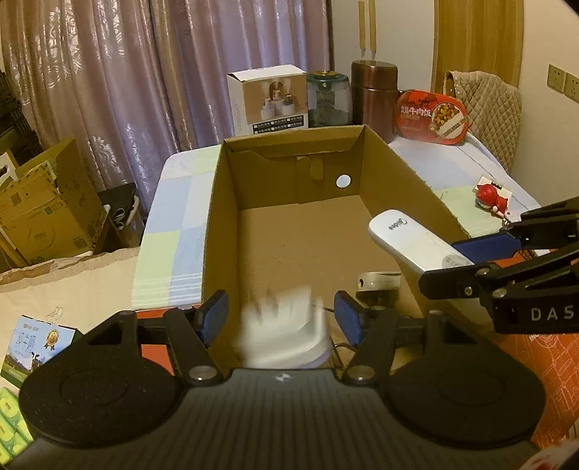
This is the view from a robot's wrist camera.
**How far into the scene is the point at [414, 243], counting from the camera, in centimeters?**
~17.2 cm

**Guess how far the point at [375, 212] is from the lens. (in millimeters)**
~392 mm

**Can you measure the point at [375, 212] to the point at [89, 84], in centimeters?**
~152.7 cm

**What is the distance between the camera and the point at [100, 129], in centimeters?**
~120.6 cm

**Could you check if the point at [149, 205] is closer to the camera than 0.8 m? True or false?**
false

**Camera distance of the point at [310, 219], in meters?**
~0.415 m

